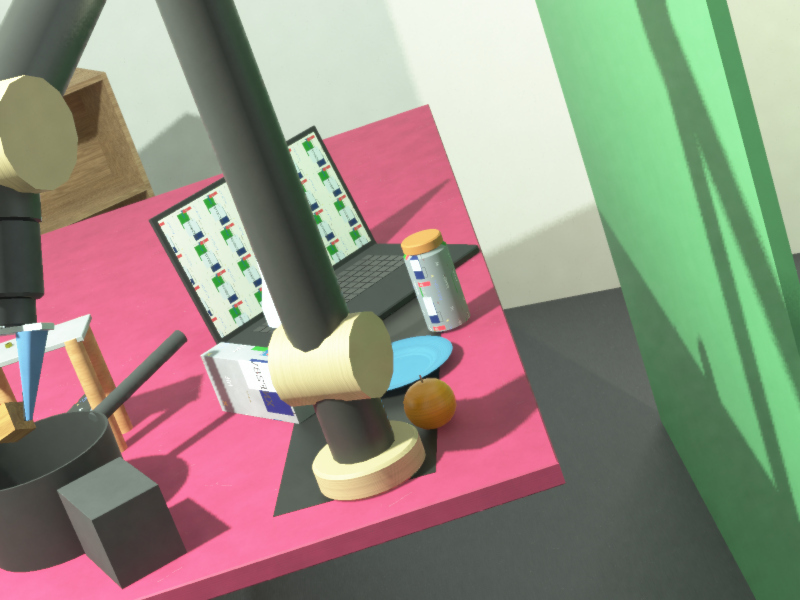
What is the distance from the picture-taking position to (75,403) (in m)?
2.474

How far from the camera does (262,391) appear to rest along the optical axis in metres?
2.150

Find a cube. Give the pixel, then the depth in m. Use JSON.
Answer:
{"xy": [13, 422], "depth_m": 1.383}

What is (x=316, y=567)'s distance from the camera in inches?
144.84

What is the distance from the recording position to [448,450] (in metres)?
1.911

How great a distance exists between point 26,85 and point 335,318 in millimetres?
540

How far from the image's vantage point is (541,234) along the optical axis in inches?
181.80

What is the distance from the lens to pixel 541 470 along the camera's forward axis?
5.898 ft

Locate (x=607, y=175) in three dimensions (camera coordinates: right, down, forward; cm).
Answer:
(40.3, -24.2, 315.3)

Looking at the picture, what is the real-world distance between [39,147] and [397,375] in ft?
2.815

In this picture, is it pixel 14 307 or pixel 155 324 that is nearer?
pixel 14 307

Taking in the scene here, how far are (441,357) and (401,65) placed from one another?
2481mm

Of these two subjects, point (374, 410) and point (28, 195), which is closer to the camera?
point (28, 195)

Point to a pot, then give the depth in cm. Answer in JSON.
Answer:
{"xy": [50, 446], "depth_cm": 212.4}

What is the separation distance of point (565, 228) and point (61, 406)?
235.3 cm

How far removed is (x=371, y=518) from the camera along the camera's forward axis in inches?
71.50

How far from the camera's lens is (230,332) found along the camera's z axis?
2.481m

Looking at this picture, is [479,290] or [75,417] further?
[479,290]

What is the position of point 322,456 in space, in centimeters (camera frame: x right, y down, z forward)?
(-9.2, 18.5, 192.2)
